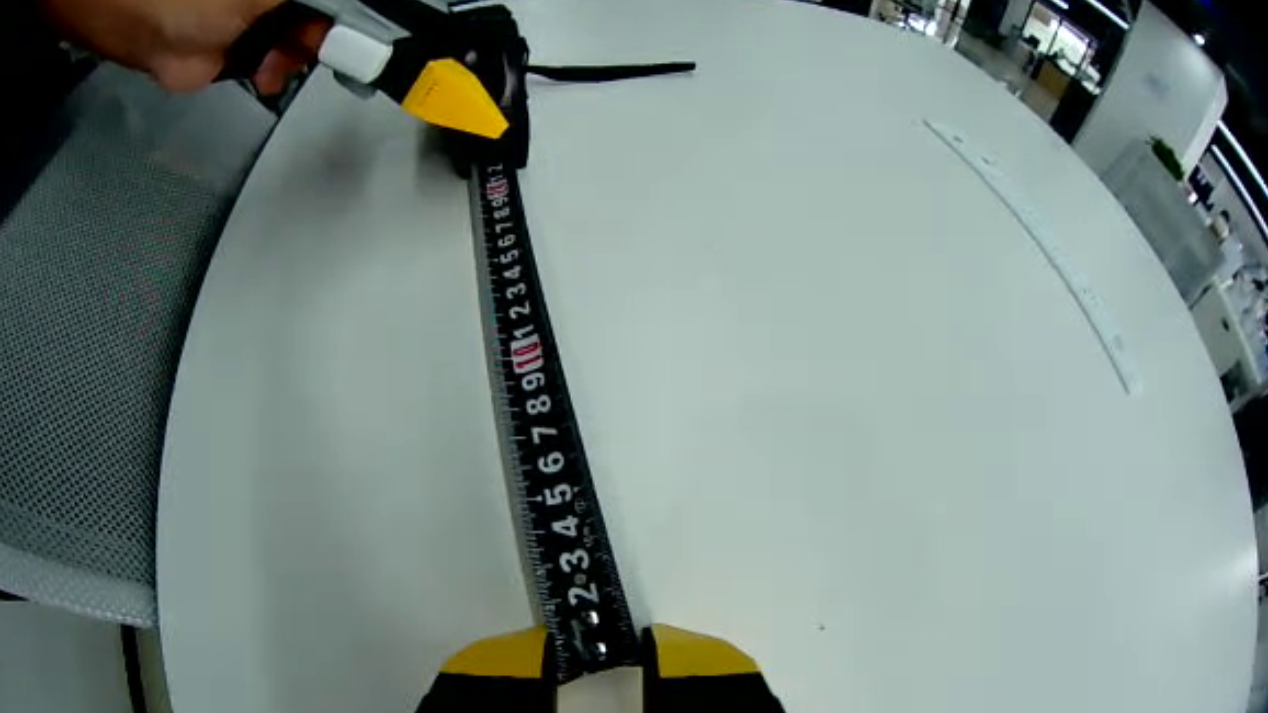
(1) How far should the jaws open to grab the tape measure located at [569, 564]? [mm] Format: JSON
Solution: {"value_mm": 25}
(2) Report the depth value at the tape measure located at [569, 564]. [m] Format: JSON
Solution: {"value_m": 0.118}
